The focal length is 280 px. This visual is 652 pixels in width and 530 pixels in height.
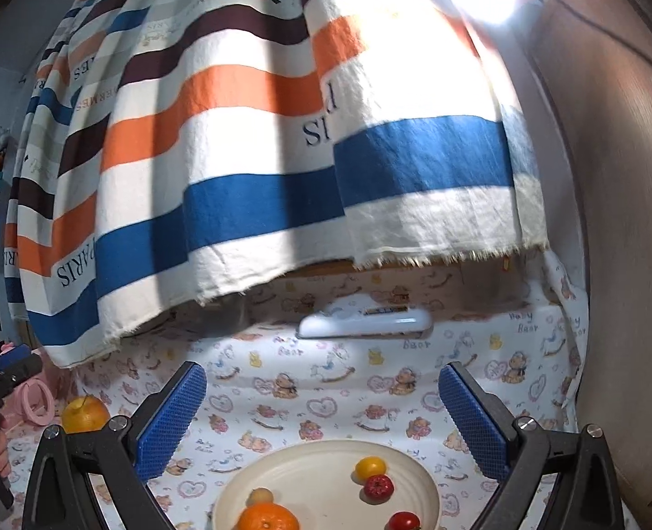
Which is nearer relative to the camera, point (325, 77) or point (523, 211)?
point (523, 211)

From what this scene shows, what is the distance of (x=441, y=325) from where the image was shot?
267 mm

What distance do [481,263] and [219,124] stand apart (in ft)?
1.034

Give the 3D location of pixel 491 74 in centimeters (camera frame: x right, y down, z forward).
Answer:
(15.3, -18.1, 18.2)

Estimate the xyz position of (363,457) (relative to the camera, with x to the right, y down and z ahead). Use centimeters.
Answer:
(4.0, 20.3, 24.4)

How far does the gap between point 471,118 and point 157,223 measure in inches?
13.35

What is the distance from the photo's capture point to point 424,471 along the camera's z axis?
19.3 cm

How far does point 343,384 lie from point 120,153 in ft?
1.226

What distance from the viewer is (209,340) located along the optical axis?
1.049ft

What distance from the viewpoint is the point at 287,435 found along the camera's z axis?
0.991 feet

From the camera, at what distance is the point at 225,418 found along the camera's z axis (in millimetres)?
316

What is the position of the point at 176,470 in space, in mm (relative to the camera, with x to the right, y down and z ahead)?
(-182, 245, 233)

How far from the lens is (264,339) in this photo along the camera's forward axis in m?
0.307

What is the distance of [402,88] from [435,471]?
365 mm

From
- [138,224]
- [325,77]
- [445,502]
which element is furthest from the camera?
[138,224]

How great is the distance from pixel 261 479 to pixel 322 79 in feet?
1.352

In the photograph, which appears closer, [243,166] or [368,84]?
[368,84]

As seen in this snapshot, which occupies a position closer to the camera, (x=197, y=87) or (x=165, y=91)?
(x=197, y=87)

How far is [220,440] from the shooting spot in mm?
307

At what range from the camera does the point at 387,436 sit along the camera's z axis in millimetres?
281

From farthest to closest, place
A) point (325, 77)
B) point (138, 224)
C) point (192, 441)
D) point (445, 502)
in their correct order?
point (192, 441)
point (138, 224)
point (325, 77)
point (445, 502)

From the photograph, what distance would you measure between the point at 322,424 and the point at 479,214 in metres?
0.282

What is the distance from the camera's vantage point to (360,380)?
275mm
